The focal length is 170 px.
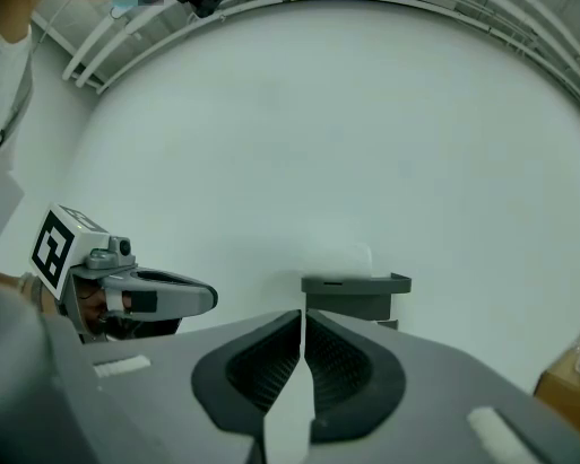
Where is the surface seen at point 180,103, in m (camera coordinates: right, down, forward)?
(-0.398, -0.449, 0.468)

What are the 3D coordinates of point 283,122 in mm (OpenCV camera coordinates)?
(-21, -272, 382)

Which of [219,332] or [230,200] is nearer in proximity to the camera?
[219,332]

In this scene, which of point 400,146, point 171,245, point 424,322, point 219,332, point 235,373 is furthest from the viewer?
point 171,245

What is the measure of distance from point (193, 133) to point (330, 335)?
1.879ft

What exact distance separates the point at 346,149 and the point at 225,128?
323 mm

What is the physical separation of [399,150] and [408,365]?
42.1cm

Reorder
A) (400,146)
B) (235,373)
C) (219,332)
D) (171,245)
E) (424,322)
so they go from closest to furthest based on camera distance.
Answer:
(235,373) → (219,332) → (424,322) → (400,146) → (171,245)

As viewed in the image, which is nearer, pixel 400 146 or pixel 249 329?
pixel 249 329

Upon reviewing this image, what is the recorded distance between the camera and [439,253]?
28.3cm

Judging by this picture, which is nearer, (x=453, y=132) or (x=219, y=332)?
(x=219, y=332)

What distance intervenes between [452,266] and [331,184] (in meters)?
0.32

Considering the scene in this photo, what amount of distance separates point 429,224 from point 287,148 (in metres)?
0.36

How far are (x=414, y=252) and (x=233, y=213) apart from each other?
0.40 m

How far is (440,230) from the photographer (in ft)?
0.94

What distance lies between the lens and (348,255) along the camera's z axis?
23.6cm

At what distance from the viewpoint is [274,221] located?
1.173 ft

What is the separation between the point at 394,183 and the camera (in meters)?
0.32

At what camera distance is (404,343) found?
59mm

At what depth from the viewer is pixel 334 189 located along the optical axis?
0.34m

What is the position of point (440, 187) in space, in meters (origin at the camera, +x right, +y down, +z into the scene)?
(0.337, -0.100, 0.295)

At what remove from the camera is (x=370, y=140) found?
33.9cm

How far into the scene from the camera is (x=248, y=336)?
0.242ft
